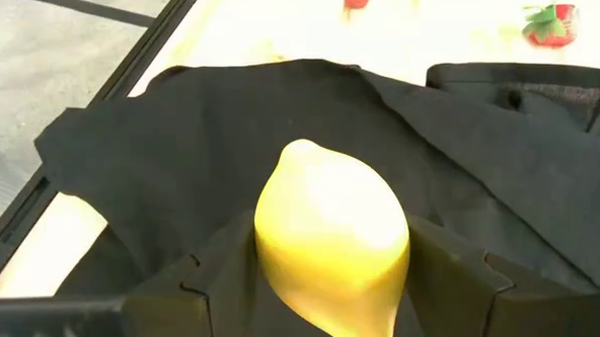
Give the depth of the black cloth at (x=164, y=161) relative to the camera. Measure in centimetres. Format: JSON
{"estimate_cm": 16.9}

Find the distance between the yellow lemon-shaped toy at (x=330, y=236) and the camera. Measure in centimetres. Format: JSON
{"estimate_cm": 8.0}

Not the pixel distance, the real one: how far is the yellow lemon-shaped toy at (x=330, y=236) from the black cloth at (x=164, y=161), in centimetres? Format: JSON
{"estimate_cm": 11.9}

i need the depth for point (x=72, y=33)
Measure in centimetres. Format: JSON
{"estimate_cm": 143.1}

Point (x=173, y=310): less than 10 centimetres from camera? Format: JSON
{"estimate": true}

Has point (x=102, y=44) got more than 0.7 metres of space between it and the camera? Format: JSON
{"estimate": true}

